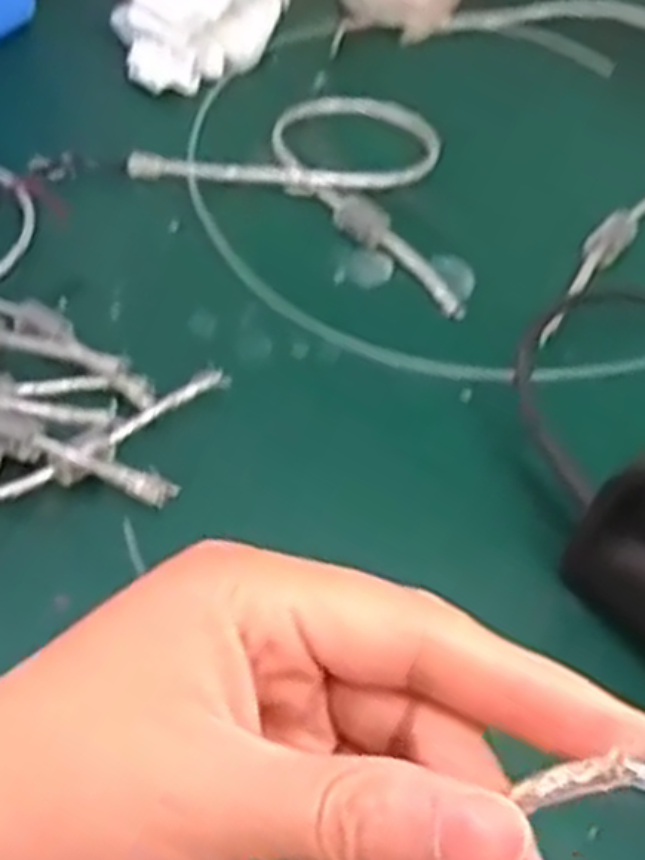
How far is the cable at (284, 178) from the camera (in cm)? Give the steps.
Edges: (126, 165), (464, 313)
True size ≈ 19.1 cm
Size in the image = √((464 - 126)² + (313 - 165)²) = 369 px
Focal length ≈ 1120 px
Distance from the camera = focal length · true size / size in the image = 1120 · 19.1 / 369 = 58.0 cm
